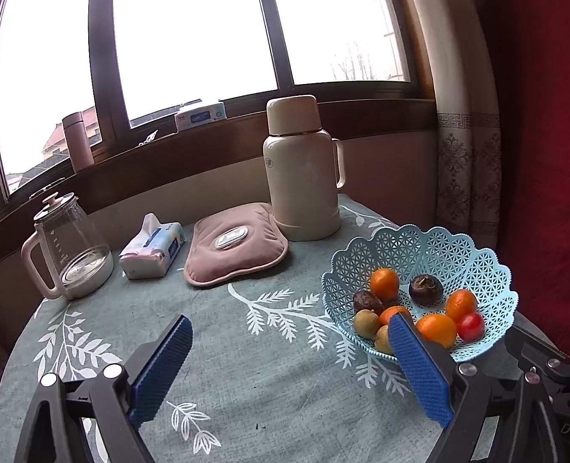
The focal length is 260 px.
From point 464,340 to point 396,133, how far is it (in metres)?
0.727

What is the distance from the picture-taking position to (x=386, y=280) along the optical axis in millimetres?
276

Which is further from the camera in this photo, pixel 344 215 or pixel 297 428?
pixel 344 215

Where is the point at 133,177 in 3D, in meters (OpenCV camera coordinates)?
(-0.378, -0.138, 0.562)

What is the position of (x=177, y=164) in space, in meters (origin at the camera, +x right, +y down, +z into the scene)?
(-0.265, -0.166, 0.589)

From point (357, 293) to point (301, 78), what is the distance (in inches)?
28.17

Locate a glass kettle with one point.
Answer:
(69, 247)

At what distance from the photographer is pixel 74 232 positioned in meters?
0.392

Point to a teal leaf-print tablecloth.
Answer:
[251, 387]

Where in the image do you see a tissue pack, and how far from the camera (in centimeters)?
(151,247), 41.8 centimeters

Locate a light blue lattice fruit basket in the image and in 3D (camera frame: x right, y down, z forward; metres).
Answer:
[441,245], at (0.207, 0.017, 0.301)

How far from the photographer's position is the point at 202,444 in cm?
16.3

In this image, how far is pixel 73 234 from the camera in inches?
15.40

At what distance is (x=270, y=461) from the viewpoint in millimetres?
146

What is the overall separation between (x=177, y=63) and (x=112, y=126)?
0.271m

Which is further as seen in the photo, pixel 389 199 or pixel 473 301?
pixel 389 199

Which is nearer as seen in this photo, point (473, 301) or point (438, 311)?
point (473, 301)

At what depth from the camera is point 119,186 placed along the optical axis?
55.7 centimetres

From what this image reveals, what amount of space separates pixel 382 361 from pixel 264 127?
0.581m

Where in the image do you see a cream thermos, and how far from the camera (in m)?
[303,171], 0.410 m

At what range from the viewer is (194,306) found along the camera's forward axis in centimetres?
33.6

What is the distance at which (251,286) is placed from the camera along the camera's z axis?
0.353 meters
